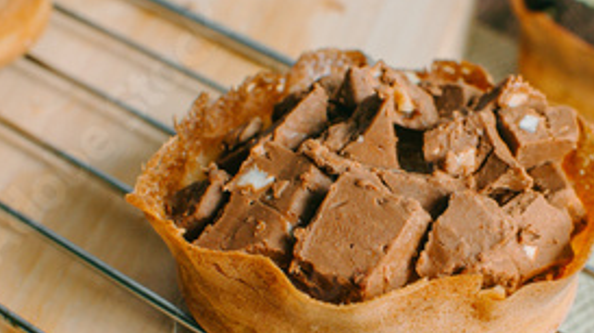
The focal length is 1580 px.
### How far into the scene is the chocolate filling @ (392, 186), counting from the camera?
around 29.1 cm

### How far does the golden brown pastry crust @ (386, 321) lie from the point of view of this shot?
around 27.8 cm

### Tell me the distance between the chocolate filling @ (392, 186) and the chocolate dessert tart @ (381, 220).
around 1.2 cm

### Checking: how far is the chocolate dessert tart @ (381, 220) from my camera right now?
around 28.1 cm

